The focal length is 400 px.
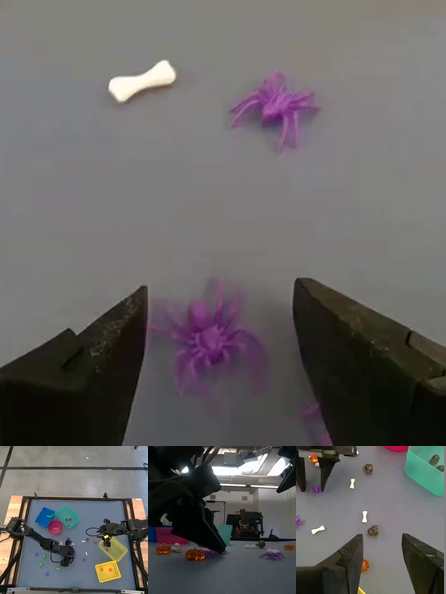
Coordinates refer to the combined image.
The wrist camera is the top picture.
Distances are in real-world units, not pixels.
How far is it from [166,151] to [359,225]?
6.7cm

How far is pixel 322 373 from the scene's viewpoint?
0.091 meters

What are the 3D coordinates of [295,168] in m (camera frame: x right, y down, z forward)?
(0.024, -0.018, 0.138)

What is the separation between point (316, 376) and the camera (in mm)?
94

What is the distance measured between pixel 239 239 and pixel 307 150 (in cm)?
4.2

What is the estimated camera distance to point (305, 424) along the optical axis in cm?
10.1

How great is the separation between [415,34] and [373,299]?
0.119m

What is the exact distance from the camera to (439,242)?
0.422 ft

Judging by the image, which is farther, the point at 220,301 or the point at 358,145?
the point at 358,145

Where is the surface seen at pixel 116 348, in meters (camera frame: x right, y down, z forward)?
(-0.019, 0.022, 0.068)

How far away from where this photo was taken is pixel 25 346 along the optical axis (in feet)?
0.339

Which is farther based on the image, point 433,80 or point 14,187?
point 433,80

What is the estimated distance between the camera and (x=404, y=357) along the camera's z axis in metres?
0.068

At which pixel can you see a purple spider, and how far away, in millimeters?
(207, 341), 108 millimeters

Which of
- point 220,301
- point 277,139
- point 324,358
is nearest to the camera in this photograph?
point 324,358

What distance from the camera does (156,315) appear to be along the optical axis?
0.363 ft

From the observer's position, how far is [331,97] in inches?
6.07

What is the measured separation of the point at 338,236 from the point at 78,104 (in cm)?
10.3
